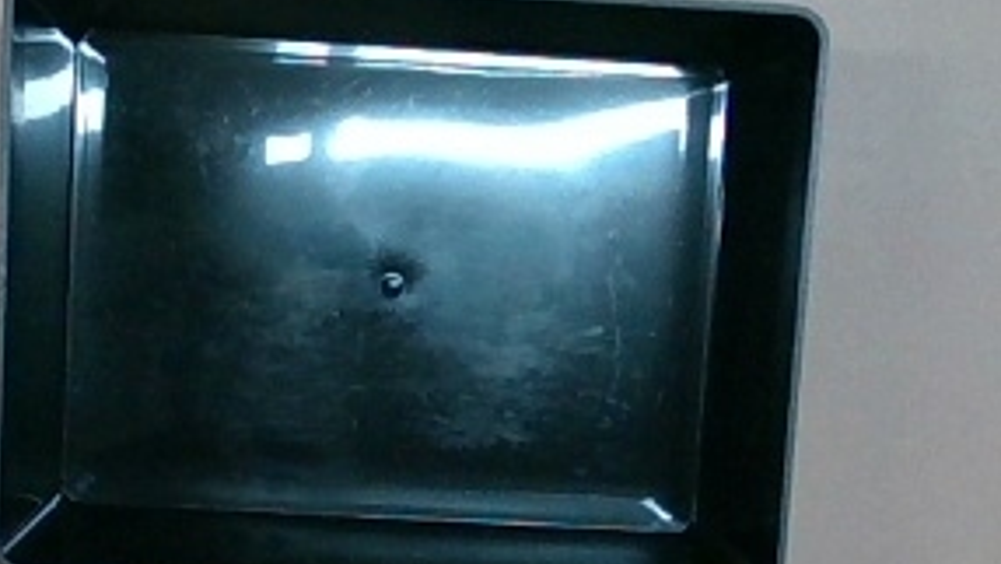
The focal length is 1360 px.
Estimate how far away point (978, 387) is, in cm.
64.8
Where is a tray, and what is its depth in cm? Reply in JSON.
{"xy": [400, 285], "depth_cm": 64.1}
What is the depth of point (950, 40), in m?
0.633
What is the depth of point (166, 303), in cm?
64.0
